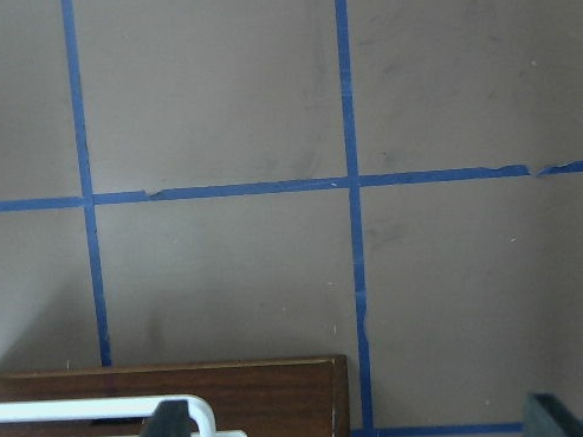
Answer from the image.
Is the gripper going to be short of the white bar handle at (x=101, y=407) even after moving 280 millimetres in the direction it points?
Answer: No.
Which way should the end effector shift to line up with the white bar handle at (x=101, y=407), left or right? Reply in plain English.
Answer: To reach the white bar handle at (x=101, y=407), the hand has to go left.
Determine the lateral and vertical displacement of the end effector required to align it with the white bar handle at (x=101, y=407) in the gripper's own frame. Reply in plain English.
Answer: Aligning the claw with the white bar handle at (x=101, y=407) in the end effector's frame takes 154 millimetres left and 94 millimetres down.
